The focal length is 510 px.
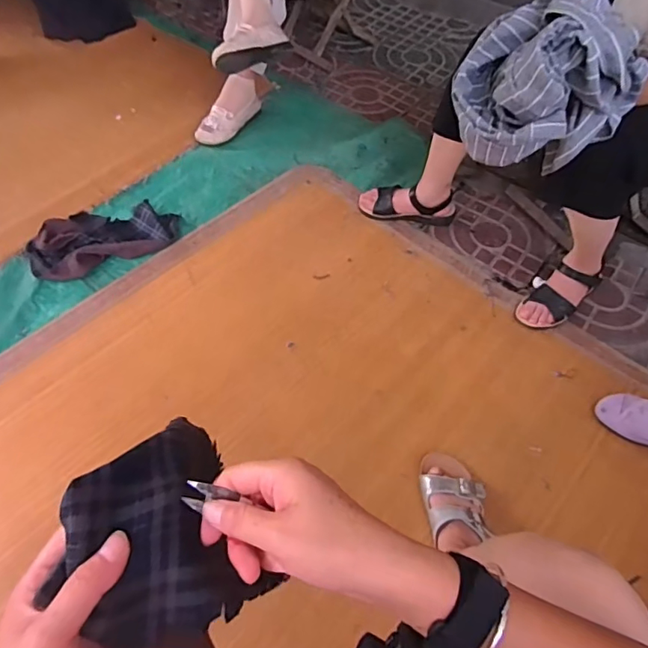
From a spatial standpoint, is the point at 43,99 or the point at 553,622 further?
the point at 43,99

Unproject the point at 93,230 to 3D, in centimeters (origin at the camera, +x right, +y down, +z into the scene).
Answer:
(-57.8, -23.3, 127.0)

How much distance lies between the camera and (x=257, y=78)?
5.539ft

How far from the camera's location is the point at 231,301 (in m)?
1.192

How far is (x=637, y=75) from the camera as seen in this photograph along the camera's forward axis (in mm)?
748

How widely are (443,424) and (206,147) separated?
1073 mm

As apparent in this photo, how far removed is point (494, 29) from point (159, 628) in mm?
865

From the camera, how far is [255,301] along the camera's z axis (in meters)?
1.199

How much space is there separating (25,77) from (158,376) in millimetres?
1346

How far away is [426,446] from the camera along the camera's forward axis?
1006 mm

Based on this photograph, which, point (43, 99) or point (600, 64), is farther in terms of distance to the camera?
point (43, 99)

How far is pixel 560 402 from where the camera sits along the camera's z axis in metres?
1.085

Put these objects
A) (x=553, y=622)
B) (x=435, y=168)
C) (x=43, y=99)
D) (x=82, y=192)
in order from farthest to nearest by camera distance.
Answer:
(x=43, y=99)
(x=82, y=192)
(x=435, y=168)
(x=553, y=622)

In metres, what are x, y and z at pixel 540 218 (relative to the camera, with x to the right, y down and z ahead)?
(0.605, -0.296, 1.415)

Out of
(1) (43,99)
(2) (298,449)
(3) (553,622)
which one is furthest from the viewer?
(1) (43,99)

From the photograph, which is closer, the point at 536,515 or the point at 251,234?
the point at 536,515

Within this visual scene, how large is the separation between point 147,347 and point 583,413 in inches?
37.17

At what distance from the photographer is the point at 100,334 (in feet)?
3.703

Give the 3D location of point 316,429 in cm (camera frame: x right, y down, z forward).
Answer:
(-1.6, 21.6, 104.3)

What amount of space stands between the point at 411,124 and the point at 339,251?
0.625 metres

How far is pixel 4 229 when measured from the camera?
4.406 feet

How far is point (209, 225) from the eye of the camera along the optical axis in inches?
52.27

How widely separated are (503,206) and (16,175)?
4.576ft
